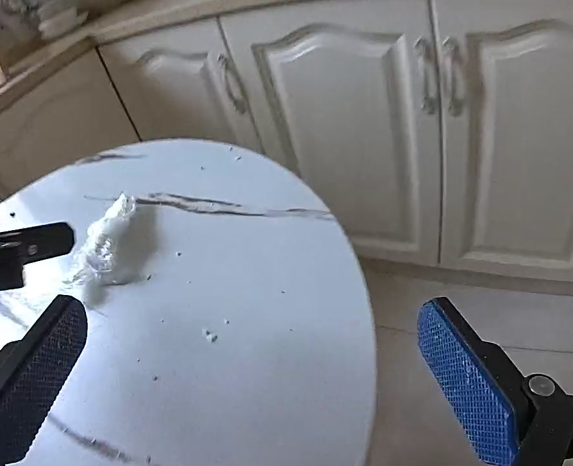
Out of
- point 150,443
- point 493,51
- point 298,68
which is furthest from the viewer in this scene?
point 298,68

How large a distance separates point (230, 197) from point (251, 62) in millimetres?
514

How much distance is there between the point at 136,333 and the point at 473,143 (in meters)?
0.66

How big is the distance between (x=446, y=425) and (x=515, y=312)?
1.125 feet

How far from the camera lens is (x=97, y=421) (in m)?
0.20

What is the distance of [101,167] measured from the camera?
428mm

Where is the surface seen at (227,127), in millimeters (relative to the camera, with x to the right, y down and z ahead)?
(-137, -245, 889)

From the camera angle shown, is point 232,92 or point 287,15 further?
point 232,92

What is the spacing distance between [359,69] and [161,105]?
52.2cm

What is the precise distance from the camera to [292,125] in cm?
81.4

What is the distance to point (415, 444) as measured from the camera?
2.401 feet

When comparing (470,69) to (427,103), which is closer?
(470,69)

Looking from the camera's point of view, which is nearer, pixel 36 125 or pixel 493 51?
pixel 493 51

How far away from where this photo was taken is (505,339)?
842 millimetres

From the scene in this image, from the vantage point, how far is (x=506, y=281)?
0.92 metres

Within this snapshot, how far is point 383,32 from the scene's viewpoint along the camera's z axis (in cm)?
58.6

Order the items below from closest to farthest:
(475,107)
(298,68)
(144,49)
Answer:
(475,107), (298,68), (144,49)

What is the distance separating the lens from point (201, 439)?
0.18 metres

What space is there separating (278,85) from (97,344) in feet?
2.11

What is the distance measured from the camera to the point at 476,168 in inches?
27.83

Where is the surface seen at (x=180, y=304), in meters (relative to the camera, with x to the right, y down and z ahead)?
(-0.069, 0.048, 0.252)

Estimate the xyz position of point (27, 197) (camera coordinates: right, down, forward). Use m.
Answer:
(-0.334, -0.039, 0.432)

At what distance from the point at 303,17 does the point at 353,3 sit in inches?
3.87
